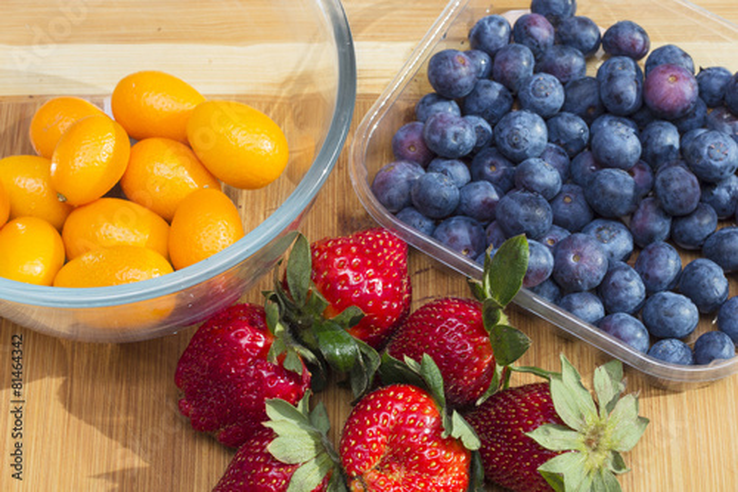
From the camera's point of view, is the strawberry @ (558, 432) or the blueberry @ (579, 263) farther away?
the blueberry

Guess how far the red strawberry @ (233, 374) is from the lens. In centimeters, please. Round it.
32 centimetres

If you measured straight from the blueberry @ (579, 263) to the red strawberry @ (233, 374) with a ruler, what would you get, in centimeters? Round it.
10 centimetres

